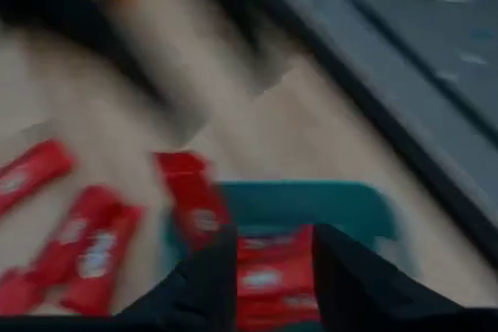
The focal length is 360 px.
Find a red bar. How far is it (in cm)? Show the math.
Location: (96, 207)
Opposite edges: (39, 284), (108, 189)
Apparent span = sqrt((108 - 39)^2 + (284 - 189)^2) = 117 px
Real span ≈ 8.1 cm
Distance from the camera = focal length * real span / apparent span = 360 * 8.1 / 117 = 24.9 cm
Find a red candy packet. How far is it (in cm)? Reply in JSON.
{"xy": [46, 162], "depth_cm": 29.3}
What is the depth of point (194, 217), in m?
0.215
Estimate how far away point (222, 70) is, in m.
0.356
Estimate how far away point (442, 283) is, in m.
0.276
